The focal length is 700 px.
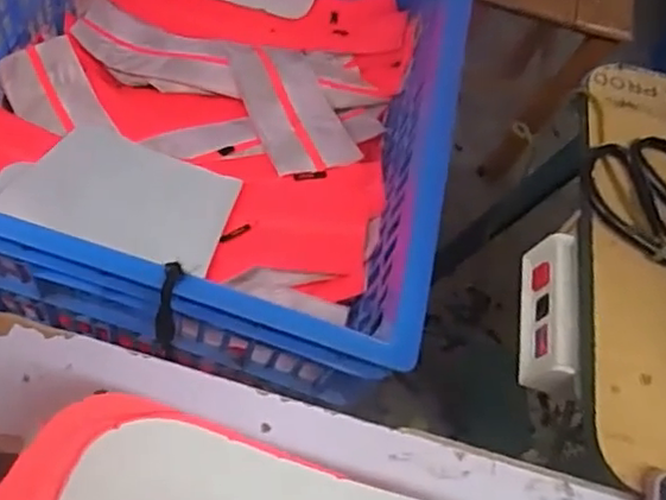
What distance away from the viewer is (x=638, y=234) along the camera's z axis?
562 mm

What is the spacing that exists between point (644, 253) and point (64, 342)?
1.342 feet

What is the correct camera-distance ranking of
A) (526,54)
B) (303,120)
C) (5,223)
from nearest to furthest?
(5,223)
(303,120)
(526,54)

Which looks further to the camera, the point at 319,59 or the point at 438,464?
the point at 319,59

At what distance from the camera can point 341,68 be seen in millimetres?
1165

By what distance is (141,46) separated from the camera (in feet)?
3.703

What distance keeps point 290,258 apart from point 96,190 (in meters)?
0.276

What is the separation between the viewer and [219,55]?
1.146 m

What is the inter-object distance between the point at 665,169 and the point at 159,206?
0.578m

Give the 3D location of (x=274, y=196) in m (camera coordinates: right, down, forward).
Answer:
(-0.084, -0.076, 0.981)

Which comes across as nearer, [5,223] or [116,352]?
[116,352]

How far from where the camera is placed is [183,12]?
124.6cm

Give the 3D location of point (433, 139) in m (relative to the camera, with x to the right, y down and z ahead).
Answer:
(0.108, -0.128, 0.825)

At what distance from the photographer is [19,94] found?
92.1cm

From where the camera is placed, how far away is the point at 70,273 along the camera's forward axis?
698mm

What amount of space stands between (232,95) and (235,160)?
163 mm

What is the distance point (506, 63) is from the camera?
136.4cm

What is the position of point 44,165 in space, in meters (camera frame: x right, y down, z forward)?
(-0.395, -0.113, 0.899)

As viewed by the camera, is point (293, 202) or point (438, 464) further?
point (293, 202)

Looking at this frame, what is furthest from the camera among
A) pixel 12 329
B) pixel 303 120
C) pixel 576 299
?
pixel 303 120

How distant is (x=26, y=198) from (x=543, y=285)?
632 mm

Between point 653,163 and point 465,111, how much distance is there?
856 millimetres

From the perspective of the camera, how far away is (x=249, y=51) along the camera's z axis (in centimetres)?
114.7
